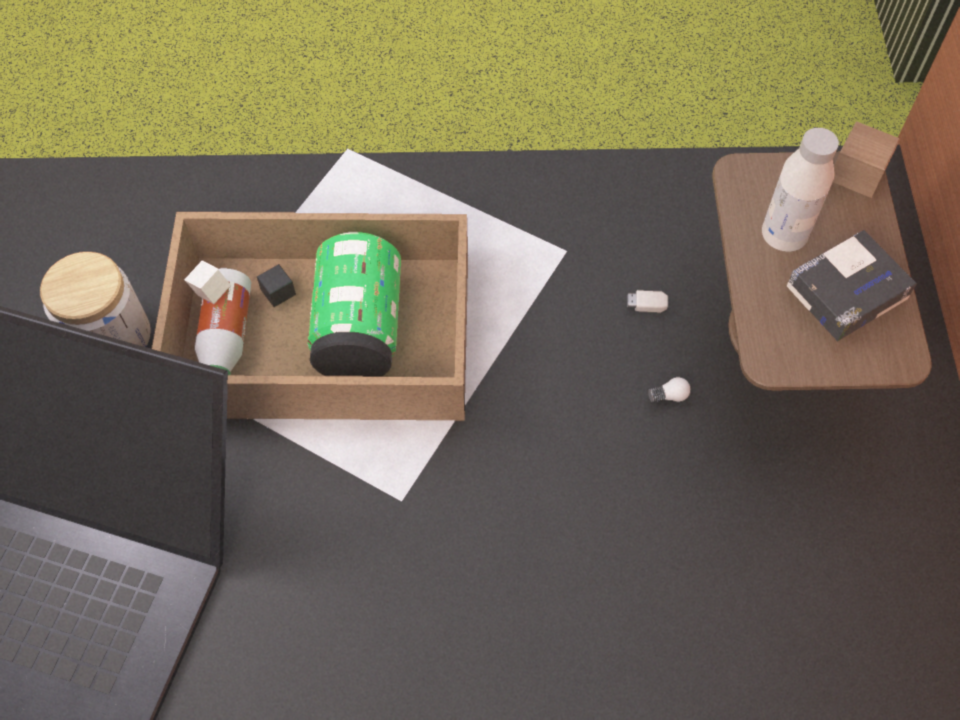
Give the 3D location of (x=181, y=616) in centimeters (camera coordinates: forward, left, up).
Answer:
(102.3, 27.0, -23.2)

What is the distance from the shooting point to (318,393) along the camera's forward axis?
108.4 cm

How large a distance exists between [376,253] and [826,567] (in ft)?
1.728

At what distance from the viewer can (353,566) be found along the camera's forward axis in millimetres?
1057

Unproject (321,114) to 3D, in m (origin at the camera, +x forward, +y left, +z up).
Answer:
(2.312, 0.324, 0.502)

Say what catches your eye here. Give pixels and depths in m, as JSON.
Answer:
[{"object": "block", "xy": [276, 285], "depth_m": 1.175}, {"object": "box", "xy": [851, 285], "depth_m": 1.020}]

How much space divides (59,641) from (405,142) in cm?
145.7

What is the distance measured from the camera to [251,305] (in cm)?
119.6

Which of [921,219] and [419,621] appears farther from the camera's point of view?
[921,219]

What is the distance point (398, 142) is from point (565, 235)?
3.631 ft

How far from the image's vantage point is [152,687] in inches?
39.04

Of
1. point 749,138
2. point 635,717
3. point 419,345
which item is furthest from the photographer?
point 749,138

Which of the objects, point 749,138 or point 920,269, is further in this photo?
point 749,138

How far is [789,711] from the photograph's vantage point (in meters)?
0.990

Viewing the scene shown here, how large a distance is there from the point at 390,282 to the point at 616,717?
464mm

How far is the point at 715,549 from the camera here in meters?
1.063

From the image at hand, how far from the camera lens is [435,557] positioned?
41.77 inches

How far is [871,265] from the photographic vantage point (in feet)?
3.381
